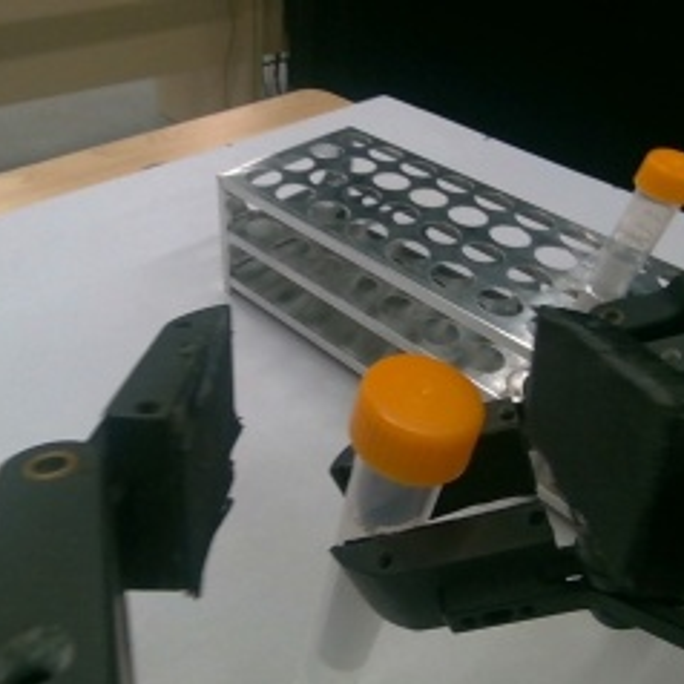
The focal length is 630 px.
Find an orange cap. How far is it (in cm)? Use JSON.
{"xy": [418, 409], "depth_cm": 10.5}
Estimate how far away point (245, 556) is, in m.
0.238
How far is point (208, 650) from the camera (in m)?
0.210
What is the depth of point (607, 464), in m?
0.078
